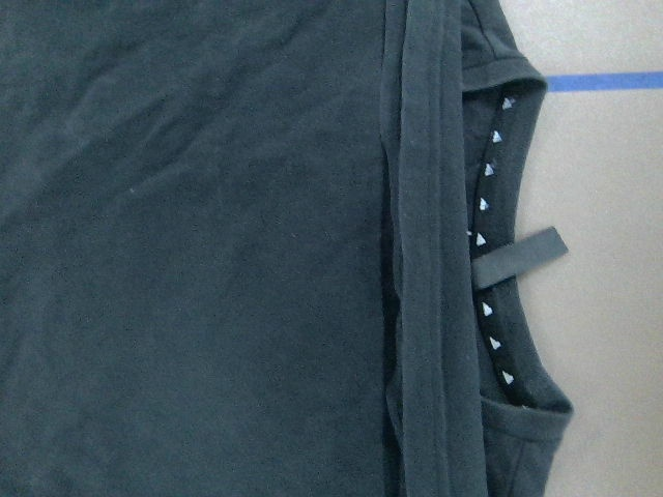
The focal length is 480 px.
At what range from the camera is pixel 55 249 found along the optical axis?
29.8 cm

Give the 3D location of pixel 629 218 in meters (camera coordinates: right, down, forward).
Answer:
(0.160, -0.015, 0.257)

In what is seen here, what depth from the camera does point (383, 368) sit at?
10.28 inches

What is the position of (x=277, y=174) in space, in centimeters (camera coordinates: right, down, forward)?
(-3.3, -4.3, 28.4)

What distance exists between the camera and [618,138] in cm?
26.3

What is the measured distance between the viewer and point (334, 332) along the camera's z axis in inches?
10.55

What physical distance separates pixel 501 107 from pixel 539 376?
5.82 inches

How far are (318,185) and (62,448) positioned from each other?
216mm

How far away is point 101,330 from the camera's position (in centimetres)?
28.7

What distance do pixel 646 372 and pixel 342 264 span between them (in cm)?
16.8

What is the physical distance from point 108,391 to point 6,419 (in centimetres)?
6.8

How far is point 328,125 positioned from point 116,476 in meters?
0.237

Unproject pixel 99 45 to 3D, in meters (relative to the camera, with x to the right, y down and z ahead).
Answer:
(-0.151, -0.131, 0.311)

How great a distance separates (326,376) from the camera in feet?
0.872

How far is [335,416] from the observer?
0.262 meters

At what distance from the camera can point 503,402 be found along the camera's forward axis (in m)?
0.250

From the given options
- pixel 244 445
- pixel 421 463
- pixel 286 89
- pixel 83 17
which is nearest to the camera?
pixel 421 463

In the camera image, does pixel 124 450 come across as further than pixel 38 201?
No

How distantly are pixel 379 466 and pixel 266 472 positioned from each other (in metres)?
0.062

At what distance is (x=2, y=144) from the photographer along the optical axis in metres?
0.308

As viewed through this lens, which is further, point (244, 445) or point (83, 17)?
point (83, 17)

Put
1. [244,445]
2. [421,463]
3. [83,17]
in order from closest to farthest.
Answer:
1. [421,463]
2. [244,445]
3. [83,17]

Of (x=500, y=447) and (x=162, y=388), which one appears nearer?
(x=500, y=447)
